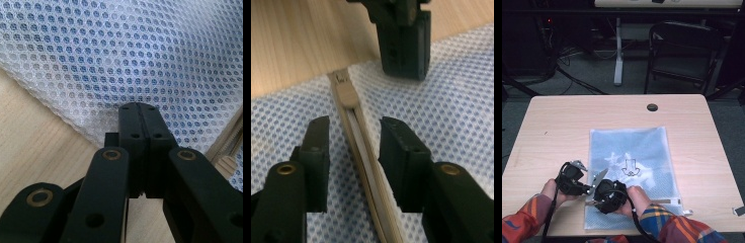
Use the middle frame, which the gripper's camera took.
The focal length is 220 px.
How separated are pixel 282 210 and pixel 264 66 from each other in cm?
12.0

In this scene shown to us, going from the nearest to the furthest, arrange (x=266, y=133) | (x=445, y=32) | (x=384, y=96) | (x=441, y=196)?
1. (x=441, y=196)
2. (x=266, y=133)
3. (x=384, y=96)
4. (x=445, y=32)

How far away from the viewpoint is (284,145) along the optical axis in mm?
123

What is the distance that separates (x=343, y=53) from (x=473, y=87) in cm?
8.7

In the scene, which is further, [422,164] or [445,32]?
[445,32]

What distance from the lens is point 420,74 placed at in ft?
0.44

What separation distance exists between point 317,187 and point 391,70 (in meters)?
0.09

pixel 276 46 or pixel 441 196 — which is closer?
pixel 441 196

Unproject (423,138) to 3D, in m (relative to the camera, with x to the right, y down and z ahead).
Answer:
(0.030, 0.010, 0.139)

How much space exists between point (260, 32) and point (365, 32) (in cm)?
7.5

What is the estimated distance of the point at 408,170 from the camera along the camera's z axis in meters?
0.08

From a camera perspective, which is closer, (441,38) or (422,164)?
(422,164)

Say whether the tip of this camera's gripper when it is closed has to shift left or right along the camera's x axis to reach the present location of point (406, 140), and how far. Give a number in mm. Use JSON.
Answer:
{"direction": "right", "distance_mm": 21}

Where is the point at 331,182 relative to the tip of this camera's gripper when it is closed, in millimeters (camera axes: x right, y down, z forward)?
(-14, 29, 12)

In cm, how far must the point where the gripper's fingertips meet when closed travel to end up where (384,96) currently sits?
4.1

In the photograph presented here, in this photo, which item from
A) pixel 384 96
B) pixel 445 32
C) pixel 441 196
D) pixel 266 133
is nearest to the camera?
pixel 441 196

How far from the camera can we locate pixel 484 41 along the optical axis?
0.16m

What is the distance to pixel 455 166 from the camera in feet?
0.25

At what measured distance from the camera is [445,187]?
2.56 inches

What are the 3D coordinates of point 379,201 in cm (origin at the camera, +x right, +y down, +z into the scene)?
(0.3, 4.4, 12.4)

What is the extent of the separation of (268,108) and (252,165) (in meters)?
0.04

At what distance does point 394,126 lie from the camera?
3.63 inches

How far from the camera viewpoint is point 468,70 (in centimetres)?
15.4

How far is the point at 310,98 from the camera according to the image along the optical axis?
0.437 ft

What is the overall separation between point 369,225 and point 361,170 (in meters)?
0.03

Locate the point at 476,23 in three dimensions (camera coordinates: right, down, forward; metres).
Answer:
(0.073, -0.070, 0.171)

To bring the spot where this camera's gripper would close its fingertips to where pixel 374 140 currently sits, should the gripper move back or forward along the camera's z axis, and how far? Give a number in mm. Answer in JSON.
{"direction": "forward", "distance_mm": 21}
